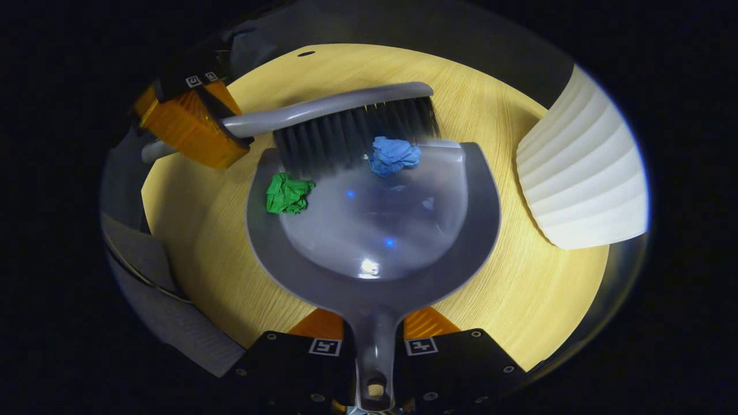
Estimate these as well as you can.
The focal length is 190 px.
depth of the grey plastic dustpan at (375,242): 16 centimeters
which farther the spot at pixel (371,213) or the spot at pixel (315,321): The spot at pixel (371,213)
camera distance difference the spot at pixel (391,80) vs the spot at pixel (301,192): 9 centimeters
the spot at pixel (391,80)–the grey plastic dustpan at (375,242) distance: 32 centimeters
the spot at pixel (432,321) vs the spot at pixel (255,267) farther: The spot at pixel (255,267)
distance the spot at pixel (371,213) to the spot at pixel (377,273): 6 centimeters
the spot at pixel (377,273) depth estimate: 15 centimeters
